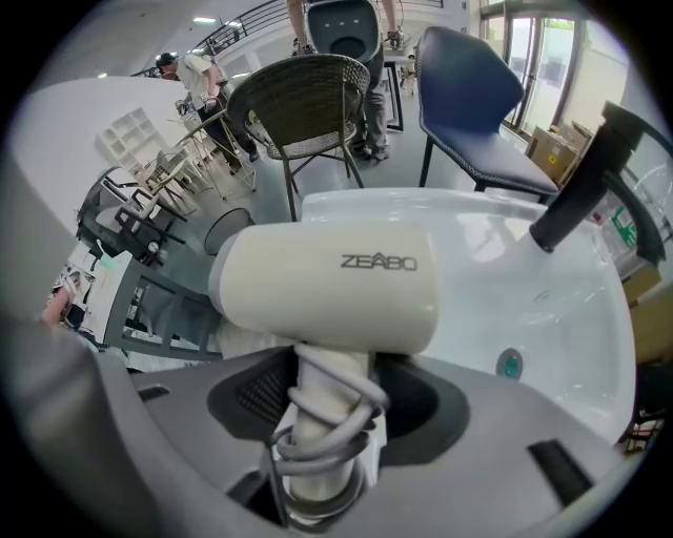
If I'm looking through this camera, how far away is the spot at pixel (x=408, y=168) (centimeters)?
I'd estimate 103.7 centimetres.
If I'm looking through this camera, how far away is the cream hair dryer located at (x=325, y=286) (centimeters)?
I'd estimate 6.2 centimetres.
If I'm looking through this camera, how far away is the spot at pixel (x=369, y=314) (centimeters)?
I'd estimate 6.0 centimetres.
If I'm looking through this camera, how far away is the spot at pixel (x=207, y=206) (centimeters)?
I'd estimate 131.5 centimetres.
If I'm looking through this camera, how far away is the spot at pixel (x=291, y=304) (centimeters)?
I'd estimate 6.6 centimetres.
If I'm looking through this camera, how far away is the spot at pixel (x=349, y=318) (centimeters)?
I'd estimate 6.2 centimetres.
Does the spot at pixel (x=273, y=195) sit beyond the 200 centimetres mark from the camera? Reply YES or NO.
NO
